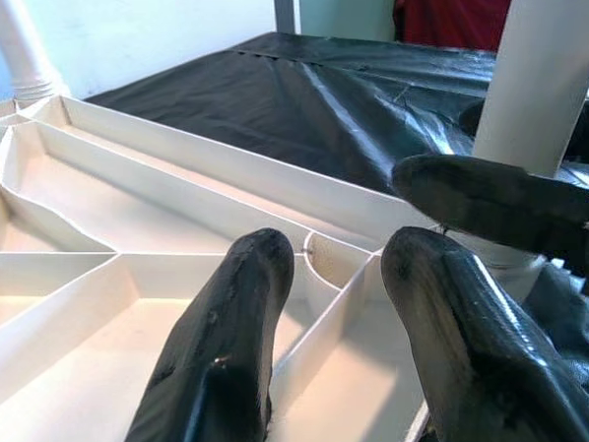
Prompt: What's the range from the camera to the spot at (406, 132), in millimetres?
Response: The depth is 424 millimetres.

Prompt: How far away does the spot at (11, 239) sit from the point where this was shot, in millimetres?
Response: Approximately 256 millimetres.

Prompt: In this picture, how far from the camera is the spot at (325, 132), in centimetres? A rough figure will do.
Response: The depth is 43 centimetres.

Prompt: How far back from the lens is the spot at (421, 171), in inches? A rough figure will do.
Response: Around 6 inches.

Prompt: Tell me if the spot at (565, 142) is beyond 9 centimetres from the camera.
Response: yep

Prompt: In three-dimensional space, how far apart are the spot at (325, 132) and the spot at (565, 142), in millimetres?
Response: The distance is about 281 millimetres.

